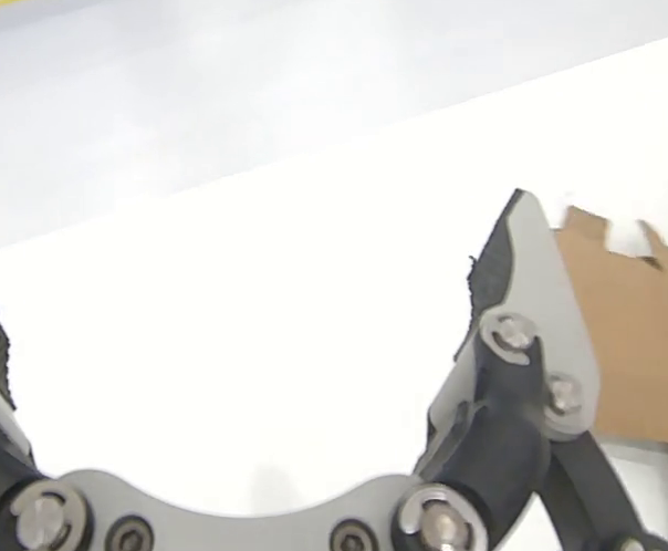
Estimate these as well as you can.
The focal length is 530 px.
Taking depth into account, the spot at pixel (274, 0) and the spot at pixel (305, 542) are 86.9 in apart.
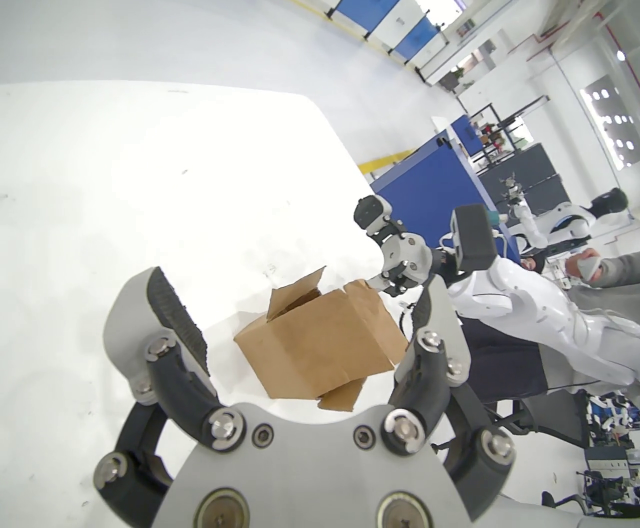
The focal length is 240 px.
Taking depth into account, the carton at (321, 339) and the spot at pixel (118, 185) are 10.4 in apart.
